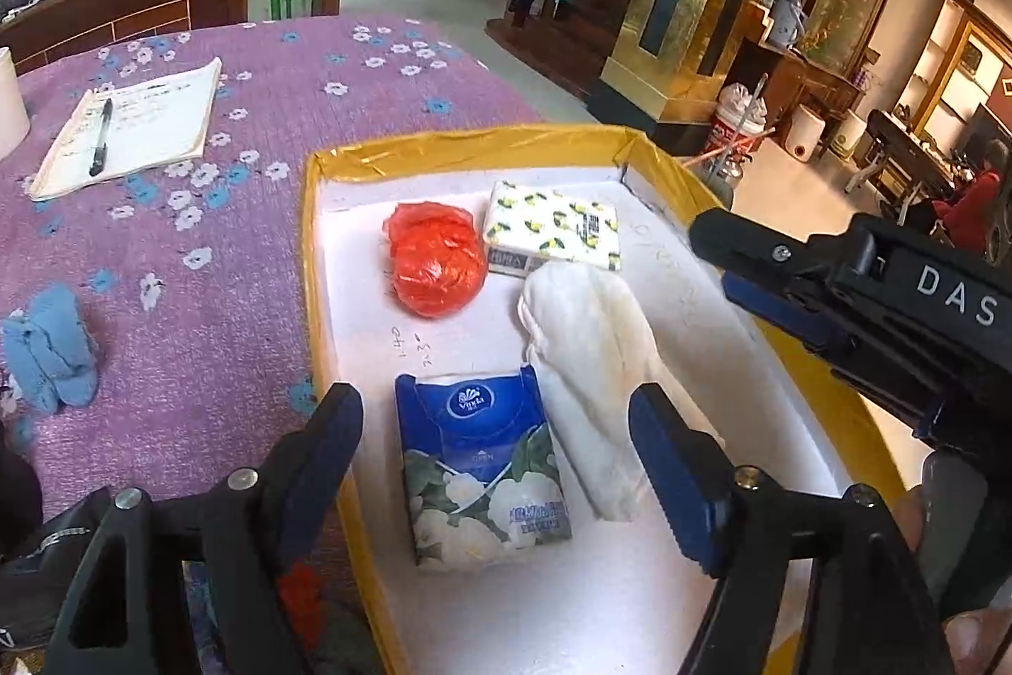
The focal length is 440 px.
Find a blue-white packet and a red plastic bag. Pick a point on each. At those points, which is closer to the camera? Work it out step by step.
Blue-white packet: at (479, 461), depth ≈ 14.2 cm
Red plastic bag: at (435, 243), depth ≈ 19.7 cm
Comparison: 14.2 < 19.7
Closer: blue-white packet
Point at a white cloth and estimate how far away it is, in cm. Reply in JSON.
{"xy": [593, 349], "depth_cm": 18.3}
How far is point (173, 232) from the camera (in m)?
0.215
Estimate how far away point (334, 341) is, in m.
0.191
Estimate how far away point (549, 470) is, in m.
0.143
